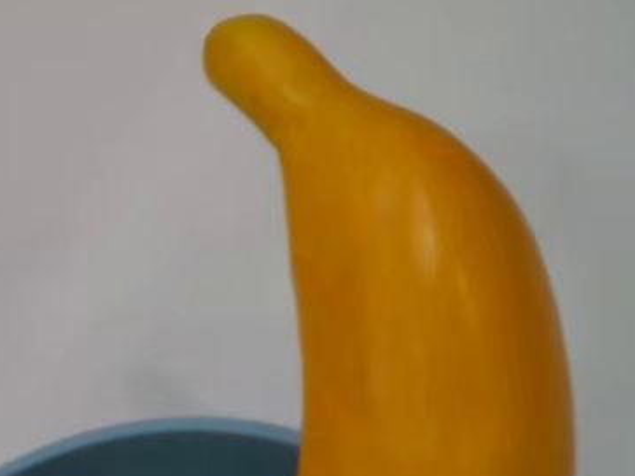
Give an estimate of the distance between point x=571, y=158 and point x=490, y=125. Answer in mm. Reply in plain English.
Point x=571, y=158 and point x=490, y=125 sit about 35 mm from each other.
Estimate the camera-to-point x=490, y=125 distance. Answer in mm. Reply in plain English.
From where the picture was taken, point x=490, y=125 is about 398 mm away.
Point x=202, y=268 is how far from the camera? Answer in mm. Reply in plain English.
Relative to the camera, point x=202, y=268 sits at a depth of 391 mm.
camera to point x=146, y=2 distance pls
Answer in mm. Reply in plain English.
Along the camera's viewing axis, point x=146, y=2 is 499 mm out.
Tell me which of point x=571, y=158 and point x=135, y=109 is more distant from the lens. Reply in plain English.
Of the pair point x=571, y=158 and point x=135, y=109, the one farther out is point x=135, y=109.
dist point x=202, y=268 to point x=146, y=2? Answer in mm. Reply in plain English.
Taking depth into account, point x=202, y=268 and point x=146, y=2 are 166 mm apart.
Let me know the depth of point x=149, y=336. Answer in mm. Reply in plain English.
From the lens, point x=149, y=336 is about 377 mm away.
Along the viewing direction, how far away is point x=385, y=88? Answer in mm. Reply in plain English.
The depth of point x=385, y=88 is 424 mm.
